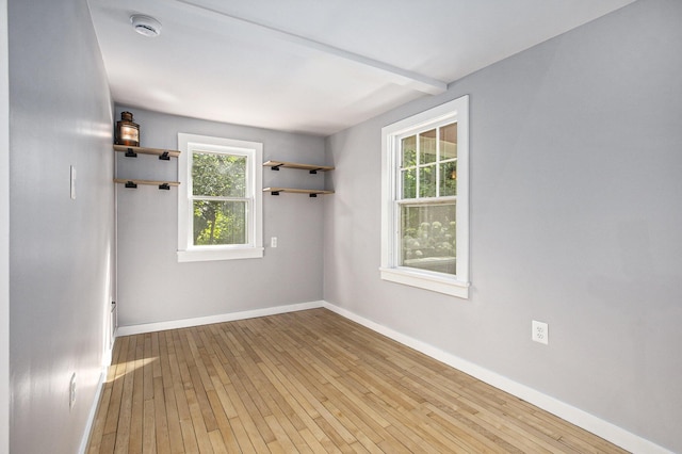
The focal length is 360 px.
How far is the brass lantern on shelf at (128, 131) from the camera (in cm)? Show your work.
Endpoints: (127, 111), (127, 146)
Actual span ≈ 35.8 cm
Span in pixels = 146 − 111 = 35 px
Distance from the camera = focal length × actual span ÷ span in pixels = 360 × 35.8 ÷ 35 = 368.2 cm
